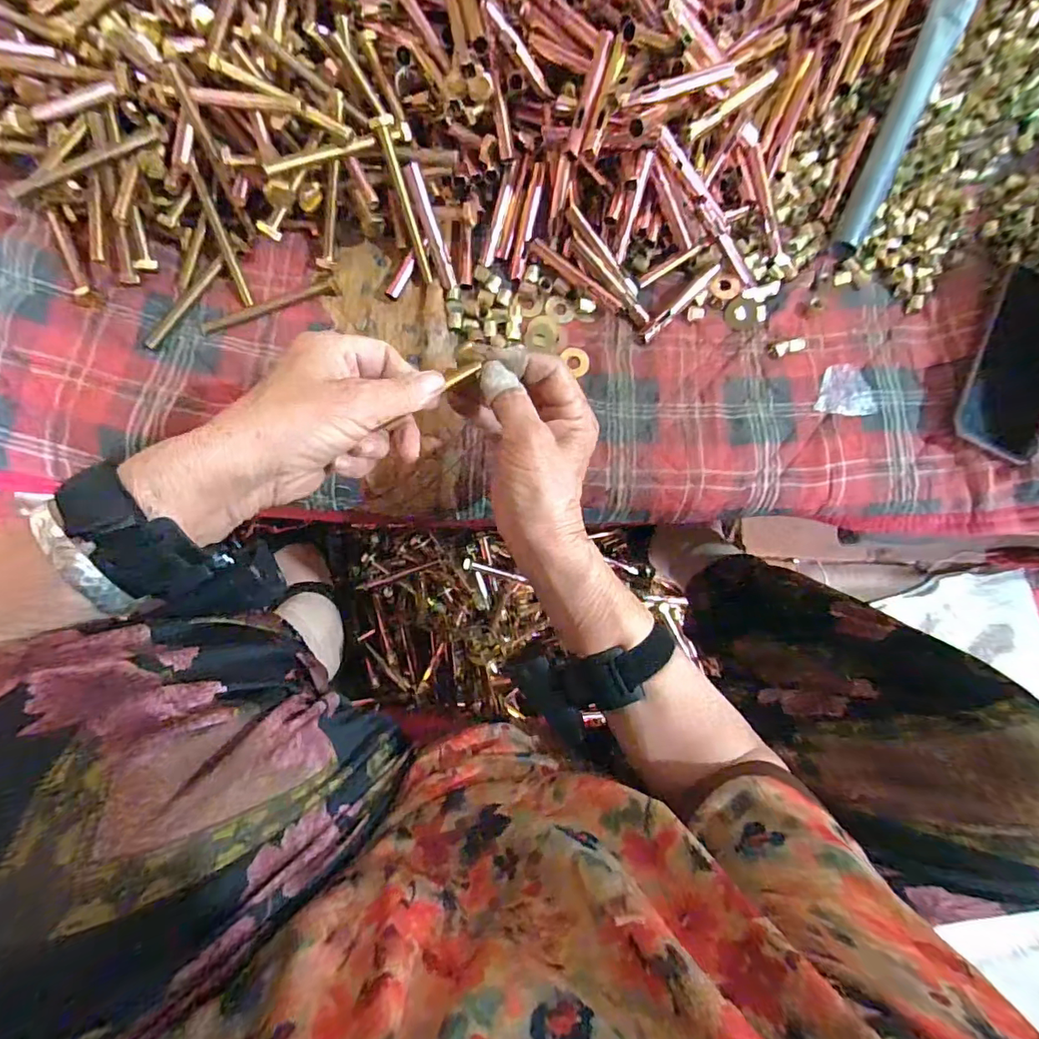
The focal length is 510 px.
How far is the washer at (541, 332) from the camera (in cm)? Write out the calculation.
Edge pixels: (545, 314), (545, 353)
Physical span ≈ 3.0 cm
Span in pixels = 353 - 314 = 39 px
Depth = focal length × physical span / span in pixels = 510 × 3.0 / 39 = 39.2 cm
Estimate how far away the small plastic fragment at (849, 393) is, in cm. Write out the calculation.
Edge pixels: (814, 404), (877, 403)
Physical span ≈ 5.3 cm
Span in pixels = √((877 - 814)² + (404 - 403)²) = 63 px
Depth = focal length × physical span / span in pixels = 510 × 5.3 / 63 = 42.9 cm
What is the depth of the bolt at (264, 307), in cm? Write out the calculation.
Edge pixels: (203, 332), (334, 282)
Physical span ≈ 10.7 cm
Span in pixels = √((334 - 203)² + (332 - 282)²) = 140 px
Depth = focal length × physical span / span in pixels = 510 × 10.7 / 140 = 39.0 cm
